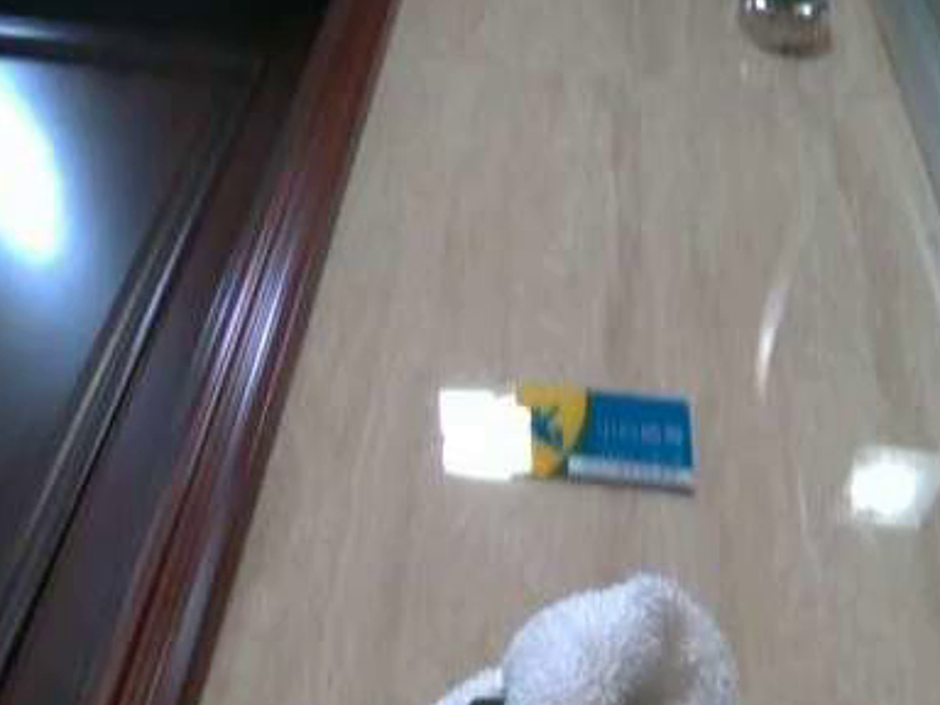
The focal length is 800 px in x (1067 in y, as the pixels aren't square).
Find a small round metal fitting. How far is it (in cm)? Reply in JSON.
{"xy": [787, 6], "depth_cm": 77.9}
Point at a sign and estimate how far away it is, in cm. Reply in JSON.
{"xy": [574, 436], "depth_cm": 49.0}
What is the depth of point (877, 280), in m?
0.57
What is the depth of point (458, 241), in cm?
60.6
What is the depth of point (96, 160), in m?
0.82
